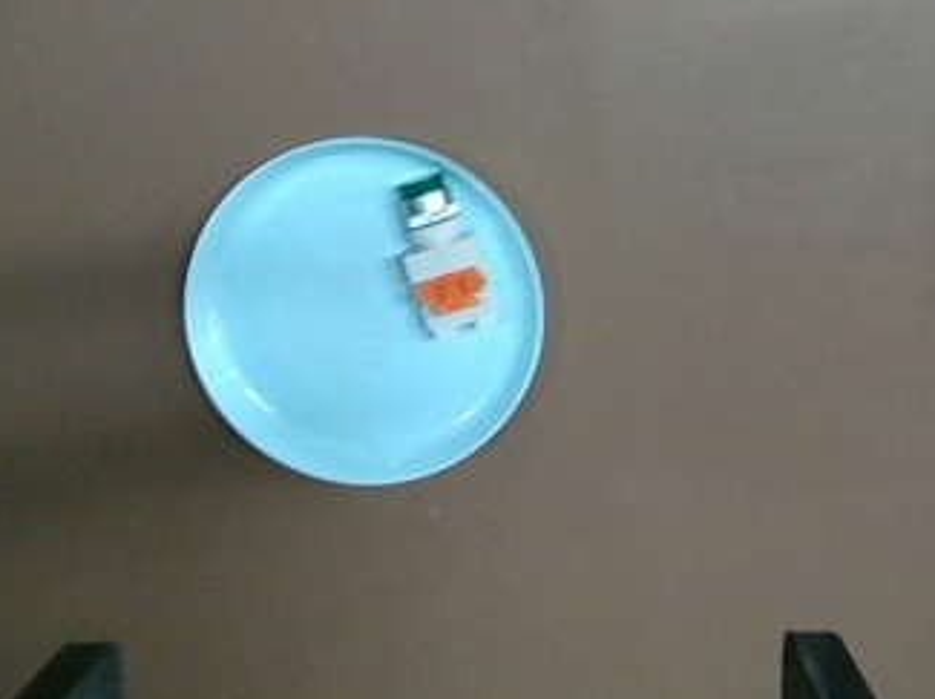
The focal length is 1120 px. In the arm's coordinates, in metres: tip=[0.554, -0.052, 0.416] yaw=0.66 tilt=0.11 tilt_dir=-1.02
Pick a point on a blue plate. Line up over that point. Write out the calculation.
Blue plate: at (320, 363)
Spot straight below the gripper: (520, 196)
Gap right in the image ≈ -0.107 m
Gap up in the image ≈ -0.086 m
Image right, in the arm's axes = (cos(yaw), sin(yaw)) = (cos(0.66), sin(0.66)) = (0.790, 0.613)
Image up, in the arm's axes = (-sin(yaw), cos(yaw)) = (-0.613, 0.790)
Move = gap right × image right + gap up × image up = -0.107 × (0.790, 0.613) + (-0.086) × (-0.613, 0.790) = (-0.032, -0.134) m
New position = tip + move = (0.554, -0.052) + (-0.032, -0.134) = (0.522, -0.186) m
Distance to move = √((-0.032)² + (-0.134)²) = 0.138 m
Lined up before moving (within 0.02 m)? 0.138 ≥ 0.02, so no
